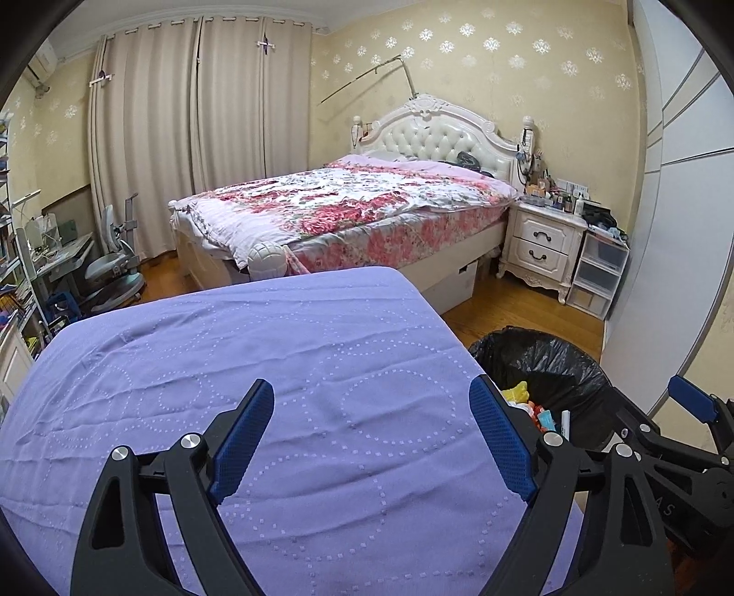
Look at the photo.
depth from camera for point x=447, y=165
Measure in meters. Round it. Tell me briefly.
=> 1.8 m, roughly.
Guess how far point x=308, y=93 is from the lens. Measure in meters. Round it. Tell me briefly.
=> Roughly 2.6 m.
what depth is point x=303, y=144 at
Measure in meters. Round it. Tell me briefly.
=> Roughly 2.9 m.
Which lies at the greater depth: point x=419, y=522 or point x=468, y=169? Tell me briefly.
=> It would be point x=468, y=169.
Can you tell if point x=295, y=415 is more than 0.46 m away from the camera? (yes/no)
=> no
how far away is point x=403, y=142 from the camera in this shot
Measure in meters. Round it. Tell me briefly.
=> It's about 2.3 m away.
